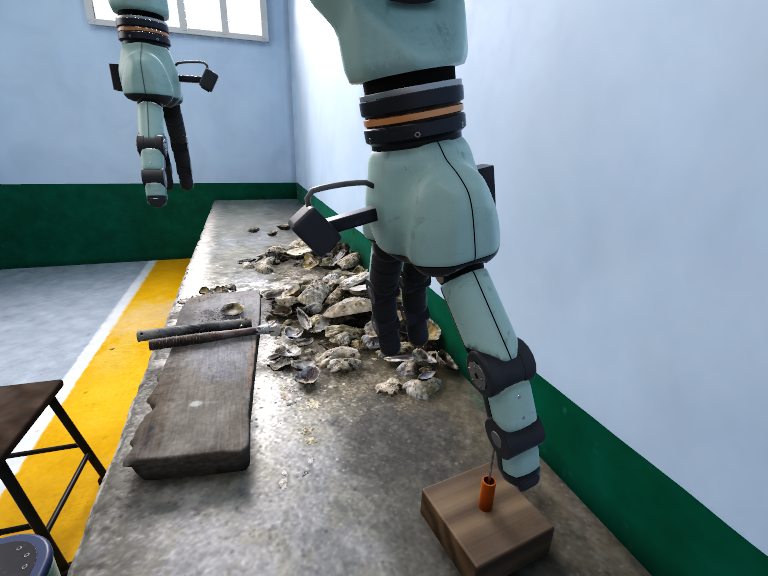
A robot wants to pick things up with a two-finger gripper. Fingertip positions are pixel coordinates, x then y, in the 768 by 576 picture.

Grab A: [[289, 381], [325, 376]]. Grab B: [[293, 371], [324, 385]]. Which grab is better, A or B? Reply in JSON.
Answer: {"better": "A", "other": "blocked"}

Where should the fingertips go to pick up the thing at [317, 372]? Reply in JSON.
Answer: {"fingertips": [[289, 381], [324, 375]]}

